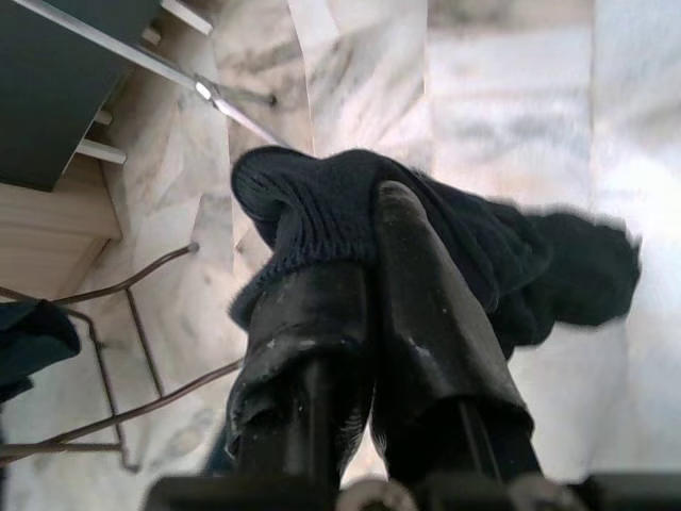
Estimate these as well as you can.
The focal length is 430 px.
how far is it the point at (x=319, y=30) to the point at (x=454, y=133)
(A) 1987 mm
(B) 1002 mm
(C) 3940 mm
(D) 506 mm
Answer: D
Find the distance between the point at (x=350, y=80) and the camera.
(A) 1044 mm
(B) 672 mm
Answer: A
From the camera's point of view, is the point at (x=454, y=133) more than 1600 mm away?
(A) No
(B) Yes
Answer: A
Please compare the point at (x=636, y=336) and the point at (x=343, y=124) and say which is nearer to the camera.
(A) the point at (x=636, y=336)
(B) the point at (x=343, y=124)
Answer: A
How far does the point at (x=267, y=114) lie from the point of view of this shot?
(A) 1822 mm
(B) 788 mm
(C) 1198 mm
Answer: C
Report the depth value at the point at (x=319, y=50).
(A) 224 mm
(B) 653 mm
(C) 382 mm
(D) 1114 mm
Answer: D
